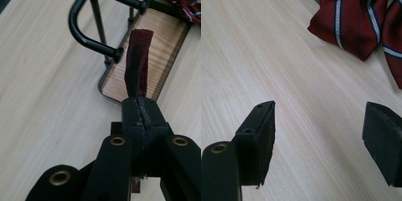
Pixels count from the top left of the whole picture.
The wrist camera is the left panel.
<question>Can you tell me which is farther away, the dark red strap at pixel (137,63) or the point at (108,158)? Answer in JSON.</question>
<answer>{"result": "dark red strap at pixel (137,63)"}</answer>
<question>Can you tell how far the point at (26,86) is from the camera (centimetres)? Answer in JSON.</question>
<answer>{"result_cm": 35.7}</answer>
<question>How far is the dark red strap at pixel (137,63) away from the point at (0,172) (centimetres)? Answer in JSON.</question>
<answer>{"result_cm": 31.5}</answer>
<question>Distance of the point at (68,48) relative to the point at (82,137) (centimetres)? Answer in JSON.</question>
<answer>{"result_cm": 17.3}</answer>
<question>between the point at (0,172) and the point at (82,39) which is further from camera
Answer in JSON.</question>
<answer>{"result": "point at (0,172)"}</answer>
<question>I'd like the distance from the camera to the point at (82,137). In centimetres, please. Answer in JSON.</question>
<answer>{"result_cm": 31.5}</answer>
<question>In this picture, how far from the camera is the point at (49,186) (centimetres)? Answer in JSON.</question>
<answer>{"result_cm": 5.6}</answer>
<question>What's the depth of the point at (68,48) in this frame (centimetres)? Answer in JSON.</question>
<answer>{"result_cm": 36.1}</answer>
